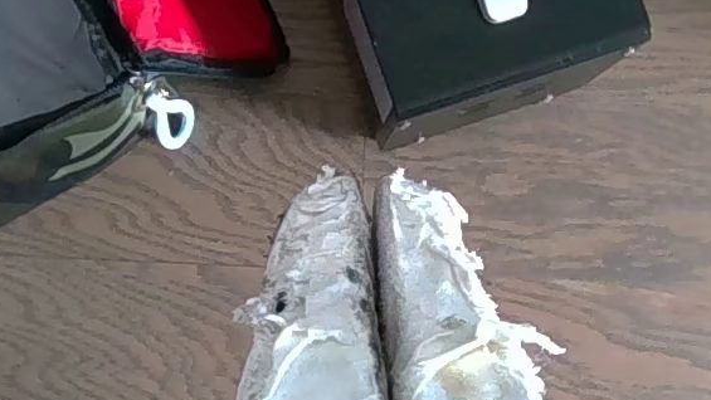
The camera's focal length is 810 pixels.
(1) Compare the depth of point (113, 11) and point (652, 48). Which is farther?
Solution: point (652, 48)
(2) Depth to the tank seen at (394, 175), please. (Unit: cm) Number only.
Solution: can't see any tank
(3) What is the distance between point (676, 96) and the case seen at (496, 48), measured point to point? (Unit: cm) Number only.
Solution: 22.3
